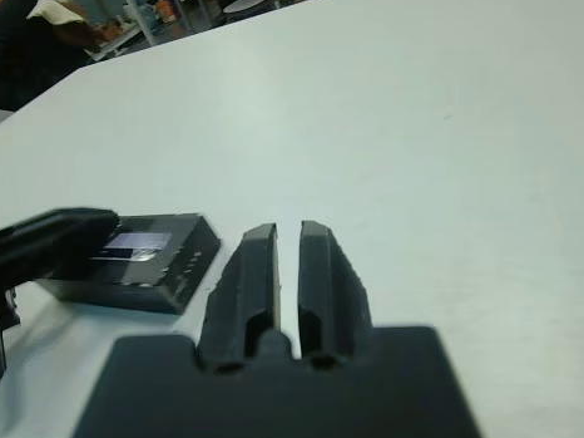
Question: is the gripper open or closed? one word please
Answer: closed

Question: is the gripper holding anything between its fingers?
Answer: no, nothing's in it

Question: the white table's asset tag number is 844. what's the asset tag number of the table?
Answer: it's 844

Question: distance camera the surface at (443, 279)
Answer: 16.5 cm

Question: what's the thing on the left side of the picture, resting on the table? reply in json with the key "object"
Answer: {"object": "black box"}

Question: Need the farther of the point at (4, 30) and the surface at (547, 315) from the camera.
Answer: the point at (4, 30)

